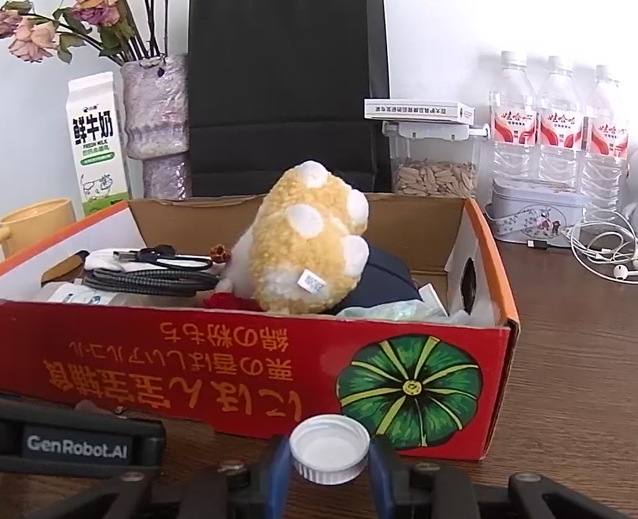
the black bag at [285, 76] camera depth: 21 in
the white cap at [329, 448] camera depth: 6 in
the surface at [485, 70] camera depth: 22 in
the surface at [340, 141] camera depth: 21 in
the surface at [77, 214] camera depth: 34 in
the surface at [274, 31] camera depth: 21 in
